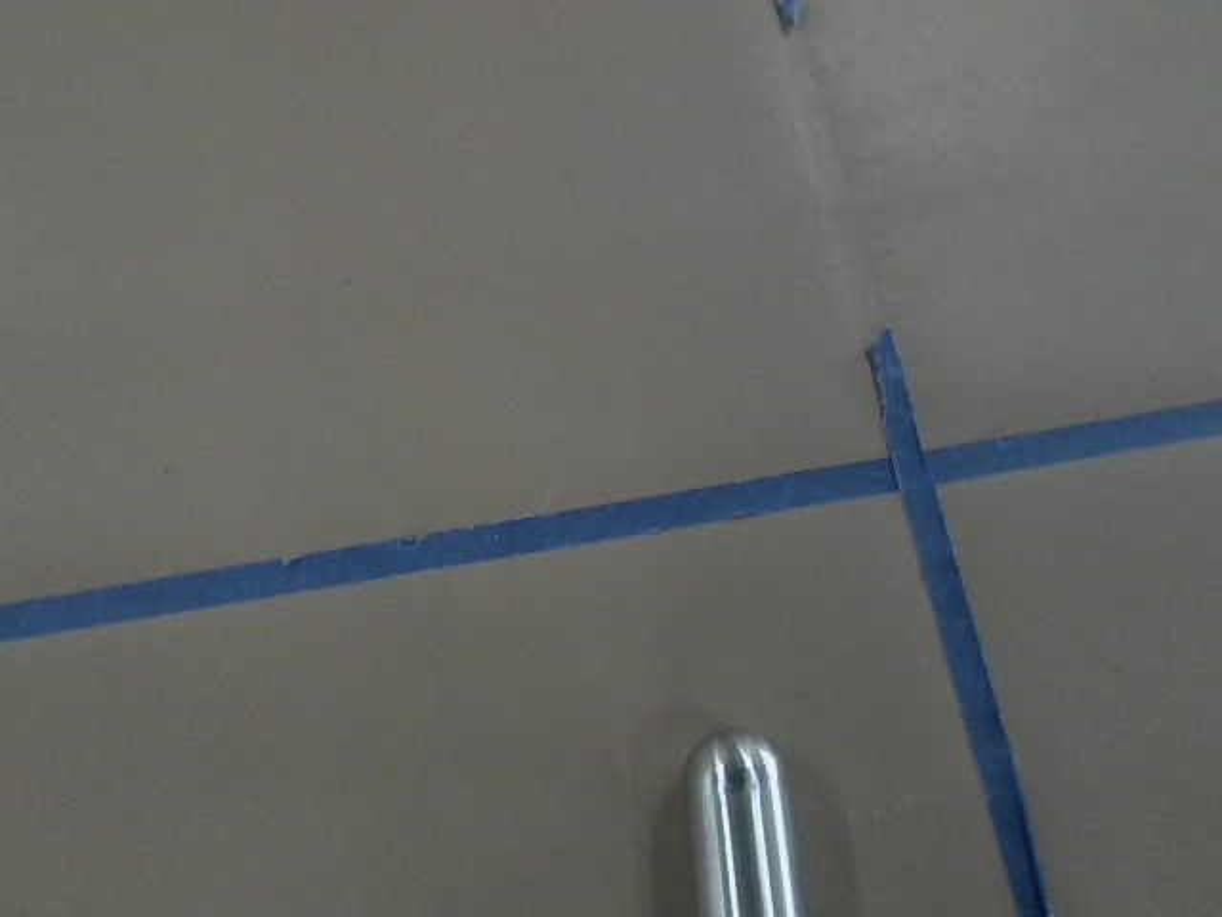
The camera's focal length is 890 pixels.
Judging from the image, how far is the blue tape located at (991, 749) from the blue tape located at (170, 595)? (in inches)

About 8.3 inches, straight-line.

